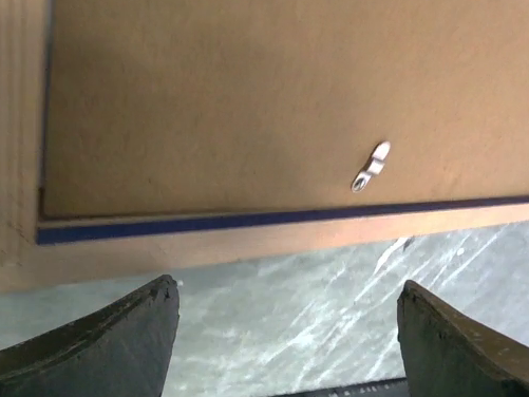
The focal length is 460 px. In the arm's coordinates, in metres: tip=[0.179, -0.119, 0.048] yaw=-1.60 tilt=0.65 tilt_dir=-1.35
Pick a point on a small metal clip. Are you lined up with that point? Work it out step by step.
Small metal clip: at (374, 166)
Going straight down, the gripper lands at: (252, 246)
Gap right in the image ~ 0.062 m
Gap up in the image ~ 0.008 m
Image right, in the arm's axes = (cos(yaw), sin(yaw)) = (cos(-1.60), sin(-1.60)) = (-0.029, -1.000)
Image up, in the arm's axes = (-sin(yaw), cos(yaw)) = (1.000, -0.029)
Move = gap right * image right + gap up * image up = 0.062 * (-0.029, -1.000) + 0.008 * (1.000, -0.029) = (0.006, -0.062) m
Target = tip + move = (0.179, -0.119) + (0.006, -0.062) = (0.185, -0.181) m
Length of the move = sqrt(0.006**2 + (-0.062)**2) = 0.062 m
Lined up (within 0.02 m)? 0.062 >= 0.02, so no
